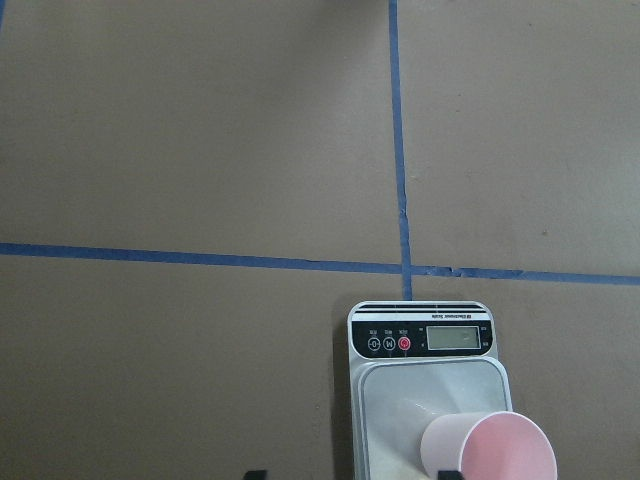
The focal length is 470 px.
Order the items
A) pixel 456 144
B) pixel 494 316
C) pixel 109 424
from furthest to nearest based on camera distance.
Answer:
pixel 456 144 → pixel 494 316 → pixel 109 424

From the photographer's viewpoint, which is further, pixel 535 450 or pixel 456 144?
pixel 456 144

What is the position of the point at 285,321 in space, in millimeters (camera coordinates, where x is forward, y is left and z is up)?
(433, 33, -73)

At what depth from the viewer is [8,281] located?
38.9cm

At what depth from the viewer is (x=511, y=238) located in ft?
1.669

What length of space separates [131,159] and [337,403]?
0.973ft

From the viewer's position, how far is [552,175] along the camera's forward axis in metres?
0.541

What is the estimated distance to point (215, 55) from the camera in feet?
1.578

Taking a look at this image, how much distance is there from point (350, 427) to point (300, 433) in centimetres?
4.6

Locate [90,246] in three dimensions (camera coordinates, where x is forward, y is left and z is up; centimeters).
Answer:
(41.0, 20.3, -0.3)

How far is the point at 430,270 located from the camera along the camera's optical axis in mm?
478

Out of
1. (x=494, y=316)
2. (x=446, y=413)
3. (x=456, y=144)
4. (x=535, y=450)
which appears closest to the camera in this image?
(x=535, y=450)

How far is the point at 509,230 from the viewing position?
0.510m

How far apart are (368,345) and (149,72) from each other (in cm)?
34.0

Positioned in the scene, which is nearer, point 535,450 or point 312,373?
point 535,450

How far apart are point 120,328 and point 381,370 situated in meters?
0.228

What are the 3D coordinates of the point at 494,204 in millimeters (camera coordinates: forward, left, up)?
(514, -192, 42)

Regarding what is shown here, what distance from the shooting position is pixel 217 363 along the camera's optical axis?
41.1 cm

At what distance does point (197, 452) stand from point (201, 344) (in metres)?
0.089

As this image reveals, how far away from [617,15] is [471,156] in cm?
33.4

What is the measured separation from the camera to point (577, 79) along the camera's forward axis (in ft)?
1.917

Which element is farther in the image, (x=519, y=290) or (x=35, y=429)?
(x=519, y=290)

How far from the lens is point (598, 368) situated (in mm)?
495
